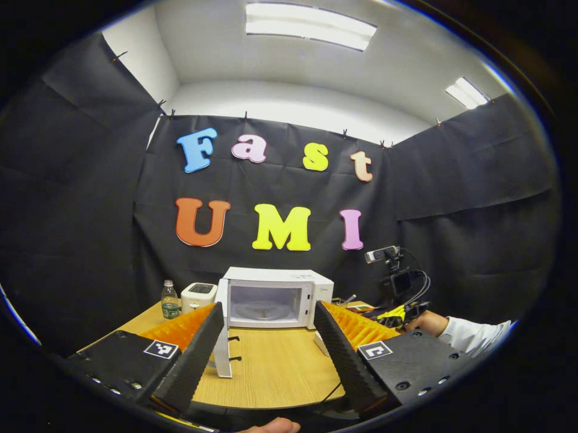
true distance the spot at pixel (380, 94) to the small white toaster near (199, 295): 2993 millimetres
closer: the small white toaster near (199, 295) or the spot at pixel (351, 109): the small white toaster near (199, 295)
the spot at pixel (380, 94) depth estimate: 1877 millimetres
the spot at pixel (305, 88) range from camera: 1926 millimetres
the spot at pixel (333, 128) behind the spot at pixel (117, 199) (depth): 714 millimetres
